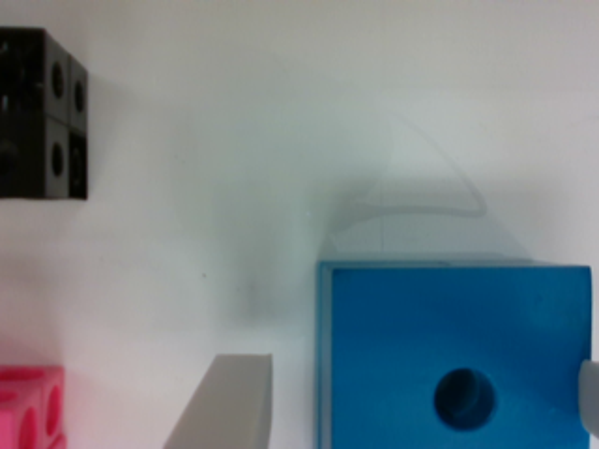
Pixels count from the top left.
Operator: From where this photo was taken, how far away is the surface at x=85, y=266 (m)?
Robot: 0.166m
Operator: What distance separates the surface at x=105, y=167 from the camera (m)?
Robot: 0.166m
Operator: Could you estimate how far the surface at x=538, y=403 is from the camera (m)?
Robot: 0.152m
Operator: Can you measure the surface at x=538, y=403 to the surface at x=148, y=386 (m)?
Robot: 0.108m
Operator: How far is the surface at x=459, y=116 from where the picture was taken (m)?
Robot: 0.177m
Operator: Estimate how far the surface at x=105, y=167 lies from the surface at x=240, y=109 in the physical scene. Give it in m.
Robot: 0.042m
